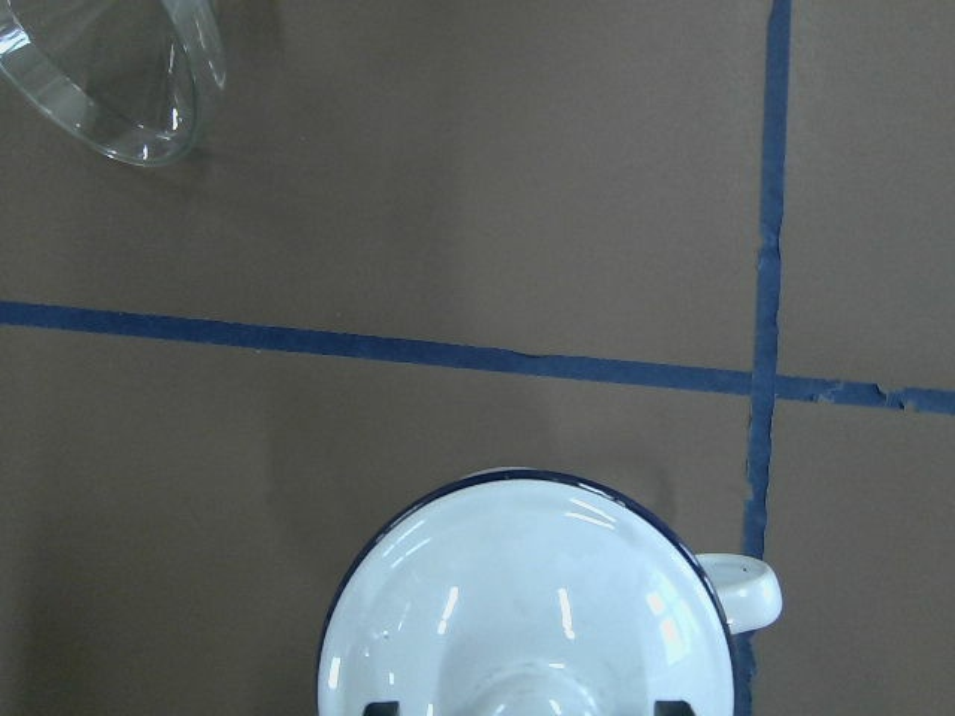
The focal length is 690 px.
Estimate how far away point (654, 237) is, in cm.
29.2
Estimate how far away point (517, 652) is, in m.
0.192
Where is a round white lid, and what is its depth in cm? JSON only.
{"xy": [523, 598], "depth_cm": 19.3}
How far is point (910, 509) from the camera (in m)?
0.282
